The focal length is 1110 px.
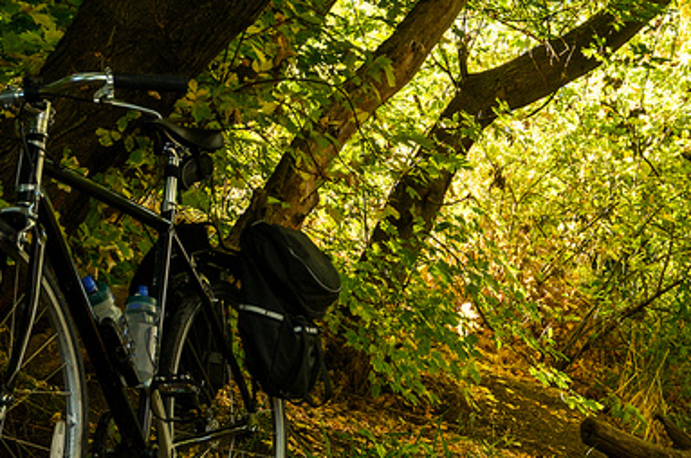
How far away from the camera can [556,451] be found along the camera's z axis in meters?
7.07

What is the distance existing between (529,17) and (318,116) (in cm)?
304

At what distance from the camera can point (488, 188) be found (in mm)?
9698

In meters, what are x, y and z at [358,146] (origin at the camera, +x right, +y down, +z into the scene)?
(0.07, -0.44, 6.07)

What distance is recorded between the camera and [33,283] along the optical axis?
8.88ft

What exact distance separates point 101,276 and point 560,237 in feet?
20.0

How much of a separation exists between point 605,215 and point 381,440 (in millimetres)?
4320

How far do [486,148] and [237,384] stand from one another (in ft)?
19.2

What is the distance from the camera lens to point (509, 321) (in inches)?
249

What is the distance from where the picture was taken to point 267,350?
11.8 ft

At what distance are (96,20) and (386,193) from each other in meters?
3.42

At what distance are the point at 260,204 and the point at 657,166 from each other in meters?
4.67

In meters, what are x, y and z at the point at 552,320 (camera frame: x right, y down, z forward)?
(1.74, 0.76, 9.31)

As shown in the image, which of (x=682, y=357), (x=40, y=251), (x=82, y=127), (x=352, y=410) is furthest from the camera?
(x=682, y=357)

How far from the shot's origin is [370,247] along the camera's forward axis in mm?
5765

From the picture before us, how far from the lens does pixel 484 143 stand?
30.4 feet

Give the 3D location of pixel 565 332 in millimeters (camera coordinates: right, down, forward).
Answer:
(1811, 854, 9144)

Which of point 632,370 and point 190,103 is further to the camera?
point 632,370

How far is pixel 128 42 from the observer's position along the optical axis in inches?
136

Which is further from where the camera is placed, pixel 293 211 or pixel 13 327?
pixel 293 211

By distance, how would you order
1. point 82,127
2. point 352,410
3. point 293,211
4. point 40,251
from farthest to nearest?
point 352,410
point 293,211
point 82,127
point 40,251

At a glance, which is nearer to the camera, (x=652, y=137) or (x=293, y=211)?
(x=293, y=211)

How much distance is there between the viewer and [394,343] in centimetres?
560
